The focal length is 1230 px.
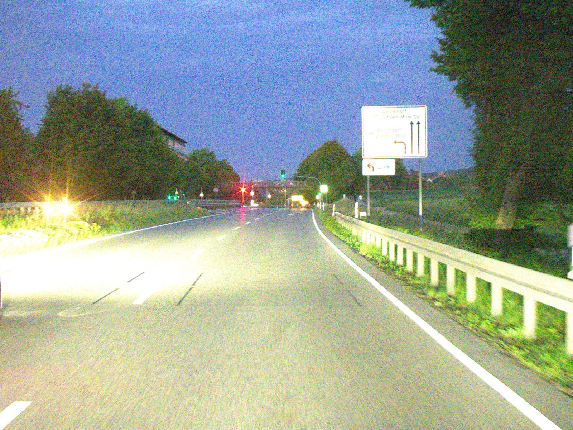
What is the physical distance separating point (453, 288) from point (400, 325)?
6697 mm

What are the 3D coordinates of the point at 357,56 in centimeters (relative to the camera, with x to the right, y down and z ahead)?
(278, -612, 4772)

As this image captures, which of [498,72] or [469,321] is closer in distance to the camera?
[469,321]

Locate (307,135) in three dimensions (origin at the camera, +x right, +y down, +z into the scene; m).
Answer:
(0.80, -3.06, 47.90)

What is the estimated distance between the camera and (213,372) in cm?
1026

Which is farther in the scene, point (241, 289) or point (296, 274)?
point (296, 274)

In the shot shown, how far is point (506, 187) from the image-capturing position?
92.5 ft

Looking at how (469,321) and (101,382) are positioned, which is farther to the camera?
(469,321)

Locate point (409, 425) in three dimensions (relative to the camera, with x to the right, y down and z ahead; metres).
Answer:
(0.81, 1.37, 8.08)

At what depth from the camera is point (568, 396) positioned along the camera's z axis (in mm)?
9224

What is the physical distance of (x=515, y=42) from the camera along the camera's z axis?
83.3ft

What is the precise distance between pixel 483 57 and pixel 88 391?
2264 centimetres

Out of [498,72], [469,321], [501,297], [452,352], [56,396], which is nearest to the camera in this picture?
[56,396]

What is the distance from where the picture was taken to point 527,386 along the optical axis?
9.72 metres

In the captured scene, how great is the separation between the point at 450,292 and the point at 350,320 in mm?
4733

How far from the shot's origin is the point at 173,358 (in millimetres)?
11107

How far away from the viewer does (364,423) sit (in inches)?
319

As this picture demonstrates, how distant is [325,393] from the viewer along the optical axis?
9337 millimetres

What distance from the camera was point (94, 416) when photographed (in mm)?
8270

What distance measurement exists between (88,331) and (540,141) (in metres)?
14.7

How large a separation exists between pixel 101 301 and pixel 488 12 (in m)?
11.0

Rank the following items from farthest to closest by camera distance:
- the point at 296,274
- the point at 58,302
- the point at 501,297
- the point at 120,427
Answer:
the point at 296,274
the point at 501,297
the point at 58,302
the point at 120,427

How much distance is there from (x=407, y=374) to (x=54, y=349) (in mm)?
3582
